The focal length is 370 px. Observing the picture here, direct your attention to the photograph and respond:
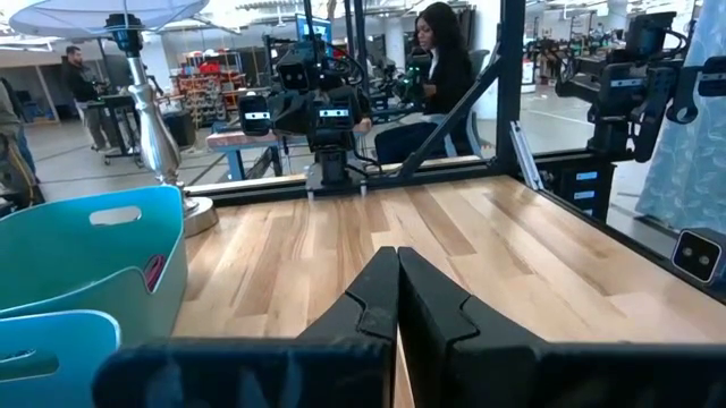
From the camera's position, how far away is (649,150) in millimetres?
728

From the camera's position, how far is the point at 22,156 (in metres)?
3.372

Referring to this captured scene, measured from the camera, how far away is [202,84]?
4340mm

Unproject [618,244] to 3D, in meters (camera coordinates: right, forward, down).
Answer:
(0.330, 0.475, 0.048)

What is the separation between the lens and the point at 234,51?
13.834 ft

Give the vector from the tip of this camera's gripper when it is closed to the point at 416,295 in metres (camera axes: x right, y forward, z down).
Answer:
(0.001, -0.031, 0.000)

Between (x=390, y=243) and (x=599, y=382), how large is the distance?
0.502 meters

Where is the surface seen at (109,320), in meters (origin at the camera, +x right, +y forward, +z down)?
(-0.151, 0.215, 0.067)

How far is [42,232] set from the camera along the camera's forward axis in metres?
0.445

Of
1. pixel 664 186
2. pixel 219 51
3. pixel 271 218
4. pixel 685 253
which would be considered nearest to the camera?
pixel 685 253

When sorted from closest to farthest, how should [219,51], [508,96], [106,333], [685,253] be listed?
[106,333] < [685,253] < [508,96] < [219,51]

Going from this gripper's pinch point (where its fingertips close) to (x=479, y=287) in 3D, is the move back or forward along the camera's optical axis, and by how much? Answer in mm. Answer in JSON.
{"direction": "forward", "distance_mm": 306}

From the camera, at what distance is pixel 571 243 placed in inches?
19.23

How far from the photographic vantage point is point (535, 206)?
61.4 cm

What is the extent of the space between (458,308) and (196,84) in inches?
194.52

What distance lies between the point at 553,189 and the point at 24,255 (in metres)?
0.941

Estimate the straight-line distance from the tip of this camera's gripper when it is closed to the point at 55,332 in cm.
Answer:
23.9

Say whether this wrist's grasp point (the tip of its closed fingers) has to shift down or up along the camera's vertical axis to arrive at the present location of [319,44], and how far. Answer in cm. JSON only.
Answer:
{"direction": "up", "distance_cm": 28.4}

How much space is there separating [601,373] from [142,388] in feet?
0.145

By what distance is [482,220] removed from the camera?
22.94 inches

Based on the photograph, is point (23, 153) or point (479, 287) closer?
point (479, 287)

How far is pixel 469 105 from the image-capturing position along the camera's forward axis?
764 mm

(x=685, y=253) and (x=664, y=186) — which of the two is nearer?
(x=685, y=253)

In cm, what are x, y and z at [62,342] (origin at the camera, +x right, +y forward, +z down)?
(-18.8, 22.6, 8.4)

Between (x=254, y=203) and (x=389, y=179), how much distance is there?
283mm

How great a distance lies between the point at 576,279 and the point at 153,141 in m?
0.643

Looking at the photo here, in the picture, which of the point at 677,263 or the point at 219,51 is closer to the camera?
the point at 677,263
